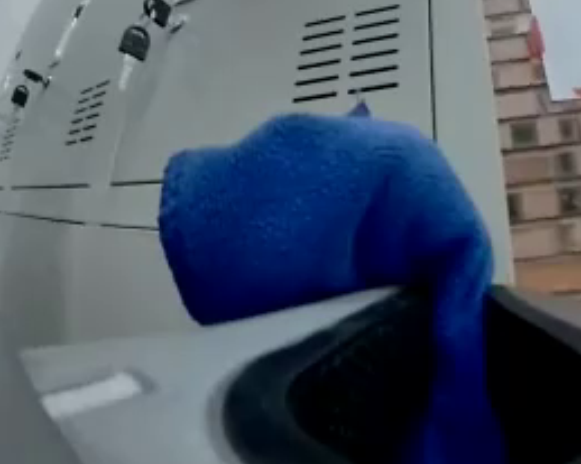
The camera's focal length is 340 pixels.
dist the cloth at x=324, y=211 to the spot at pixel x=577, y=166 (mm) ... 542
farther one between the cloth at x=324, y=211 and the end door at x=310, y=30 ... end door
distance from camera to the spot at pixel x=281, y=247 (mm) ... 103
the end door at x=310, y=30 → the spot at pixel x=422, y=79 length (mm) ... 91
